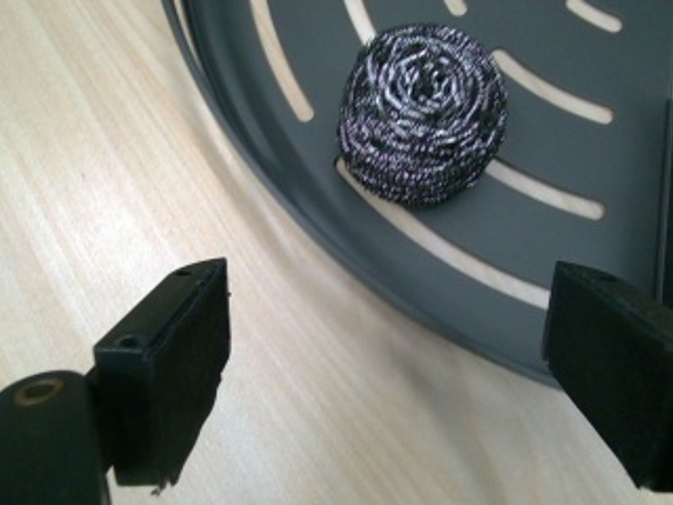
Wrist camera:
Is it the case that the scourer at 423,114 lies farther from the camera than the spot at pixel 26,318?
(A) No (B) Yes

(A) No

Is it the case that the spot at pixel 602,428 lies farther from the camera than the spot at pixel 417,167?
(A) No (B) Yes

(A) No

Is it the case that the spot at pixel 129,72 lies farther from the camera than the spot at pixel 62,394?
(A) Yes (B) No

(A) Yes

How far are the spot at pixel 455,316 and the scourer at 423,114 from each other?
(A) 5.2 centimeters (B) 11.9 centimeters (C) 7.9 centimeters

(C) 7.9 centimeters

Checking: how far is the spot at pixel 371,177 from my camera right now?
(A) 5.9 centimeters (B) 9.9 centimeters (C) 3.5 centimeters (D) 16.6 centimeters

(D) 16.6 centimeters

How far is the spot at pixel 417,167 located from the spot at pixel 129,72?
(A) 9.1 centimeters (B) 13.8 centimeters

(B) 13.8 centimeters

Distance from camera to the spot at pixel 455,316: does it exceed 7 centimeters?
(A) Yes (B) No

(A) Yes

